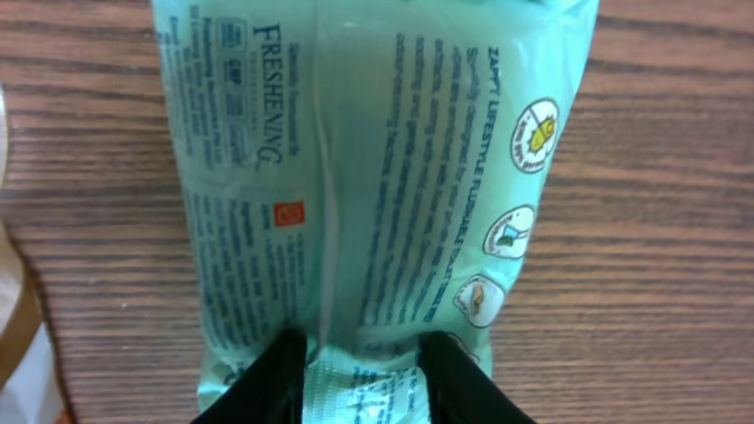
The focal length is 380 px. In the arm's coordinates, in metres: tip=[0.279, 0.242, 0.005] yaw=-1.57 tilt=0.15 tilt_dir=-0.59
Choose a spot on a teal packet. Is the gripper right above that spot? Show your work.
Teal packet: at (368, 112)
Where the gripper would land: (372, 350)
Gap right in the picture ≈ -0.002 m
Gap up in the picture ≈ 0.057 m
Picture right, in the arm's axes = (cos(yaw), sin(yaw)) = (cos(-1.57), sin(-1.57)) = (0.001, -1.000)
Picture up, in the arm's axes = (-sin(yaw), cos(yaw)) = (1.000, 0.001)
Move = gap right · picture right + gap up · picture up = -0.002 · (0.001, -1.000) + 0.057 · (1.000, 0.001) = (0.057, 0.002) m
Goal = tip + move = (0.279, 0.242) + (0.057, 0.002) = (0.336, 0.244) m
Length of the move = √(0.057² + 0.002²) = 0.057 m
Lined up (within 0.02 m)? 0.057 ≥ 0.02, so no
